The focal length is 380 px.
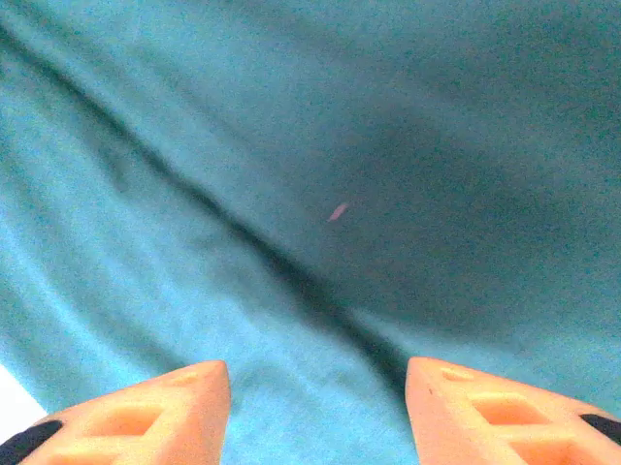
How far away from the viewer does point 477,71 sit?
12.9 centimetres

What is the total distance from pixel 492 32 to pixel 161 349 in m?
0.17

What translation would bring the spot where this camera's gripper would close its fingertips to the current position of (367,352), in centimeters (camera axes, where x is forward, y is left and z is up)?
(5.1, -1.9, -1.0)

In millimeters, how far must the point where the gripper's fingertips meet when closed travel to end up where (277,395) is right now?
69

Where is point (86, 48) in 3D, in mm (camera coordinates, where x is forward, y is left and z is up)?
(141, 85, 69)

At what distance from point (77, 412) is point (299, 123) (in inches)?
4.33

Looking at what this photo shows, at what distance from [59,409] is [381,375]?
0.15 metres

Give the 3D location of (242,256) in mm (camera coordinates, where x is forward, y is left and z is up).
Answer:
(149, 28, -9)

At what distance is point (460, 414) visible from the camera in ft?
0.21

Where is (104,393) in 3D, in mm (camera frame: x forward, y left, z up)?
(165, 92, -71)

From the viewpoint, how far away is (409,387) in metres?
0.09

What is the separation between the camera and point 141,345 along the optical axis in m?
0.16

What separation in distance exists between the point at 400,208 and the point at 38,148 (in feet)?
0.50

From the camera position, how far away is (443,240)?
0.14 metres

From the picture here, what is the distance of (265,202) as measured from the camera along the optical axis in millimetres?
145

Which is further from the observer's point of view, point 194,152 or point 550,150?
point 194,152

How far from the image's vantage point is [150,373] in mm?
161

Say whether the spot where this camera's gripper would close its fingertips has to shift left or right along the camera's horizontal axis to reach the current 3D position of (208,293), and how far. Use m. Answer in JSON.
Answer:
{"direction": "left", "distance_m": 0.044}

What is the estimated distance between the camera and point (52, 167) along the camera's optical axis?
0.16m

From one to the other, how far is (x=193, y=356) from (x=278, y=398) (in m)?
0.04

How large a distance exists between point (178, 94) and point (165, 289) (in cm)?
7.8

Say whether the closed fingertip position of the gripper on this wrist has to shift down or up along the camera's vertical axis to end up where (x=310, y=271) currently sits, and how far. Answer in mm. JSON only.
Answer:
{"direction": "up", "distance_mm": 21}

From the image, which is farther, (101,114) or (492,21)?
(101,114)

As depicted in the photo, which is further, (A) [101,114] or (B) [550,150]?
(A) [101,114]

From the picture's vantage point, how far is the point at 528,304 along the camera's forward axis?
0.13m
